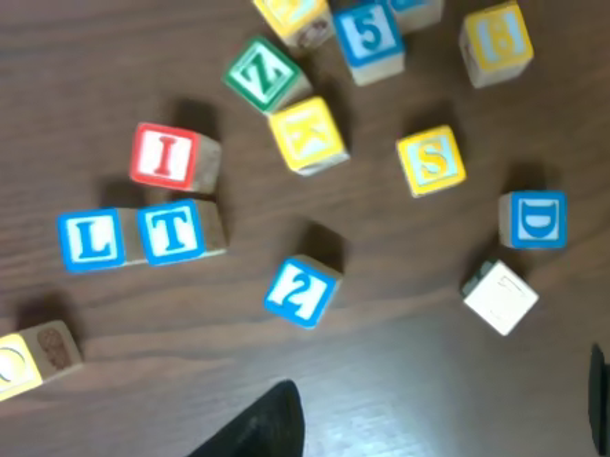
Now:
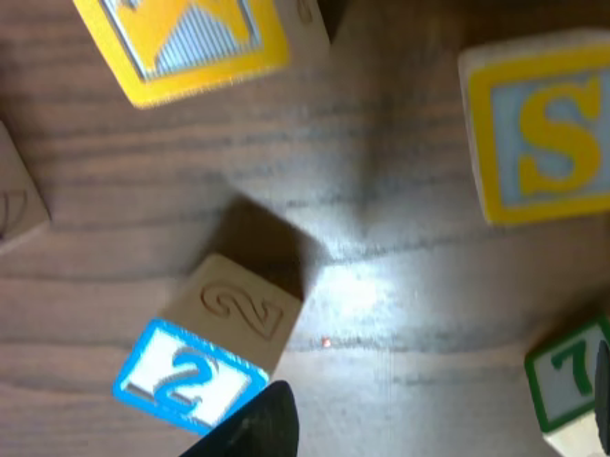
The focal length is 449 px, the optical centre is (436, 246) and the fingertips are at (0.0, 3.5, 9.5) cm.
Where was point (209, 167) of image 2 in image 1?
[300, 211]
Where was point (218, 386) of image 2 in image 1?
[311, 293]
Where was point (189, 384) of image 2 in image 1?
[298, 294]
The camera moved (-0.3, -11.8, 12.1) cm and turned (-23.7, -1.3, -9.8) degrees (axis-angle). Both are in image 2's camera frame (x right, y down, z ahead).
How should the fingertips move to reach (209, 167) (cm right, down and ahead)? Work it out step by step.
In image 1: (300, 211)
Lens distortion: small
Without the rotation = (300, 211) rotated by (23.7, 1.3, 9.8) degrees = (319, -19)
Parallax in y = -19 - 167 = -186 px
Pixels from centre = -19 - 246 = -265 px
Depth = (focal length * move down - pixels from centre * move ahead) / parallax = (449 * (-11.8) - (-265) * 12.1) / (-186) = (-5298.2 - (-3206.5)) / (-186) = -2091.7 / (-186) = 11.2 cm
Right of the camera = (x - centre x) * depth / focal length = (209 - 436) * 11.2 / 449 = -5.7 cm
Down from the camera = (y - centre y) * depth / focal length = (167 - 246) * 11.2 / 449 = -2.0 cm
Offset = (right, down, depth) - fingertips = (-5.7, -2.0, 11.2) - (0.0, 3.5, 9.5) = (-5.7, -5.5, 1.7) cm
Between the fingers? no
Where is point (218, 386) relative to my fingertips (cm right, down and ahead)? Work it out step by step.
In image 1: (311, 293)
Lens distortion: small
Without the rotation = (311, 293) rotated by (23.7, 1.3, 9.8) degrees = (326, 81)
Parallax in y = 81 - 386 = -305 px
Pixels from centre = 81 - 246 = -165 px
Depth = (focal length * move down - pixels from centre * move ahead) / parallax = (449 * (-11.8) - (-165) * 12.1) / (-305) = (-5298.2 - (-1996.5)) / (-305) = -3301.7 / (-305) = 10.8 cm
Right of the camera = (x - centre x) * depth / focal length = (218 - 436) * 10.8 / 449 = -5.2 cm
Down from the camera = (y - centre y) * depth / focal length = (386 - 246) * 10.8 / 449 = 3.4 cm
Offset = (right, down, depth) - fingertips = (-5.2, 3.4, 10.8) - (0.0, 3.5, 9.5) = (-5.2, -0.1, 1.3) cm
Between the fingers? no
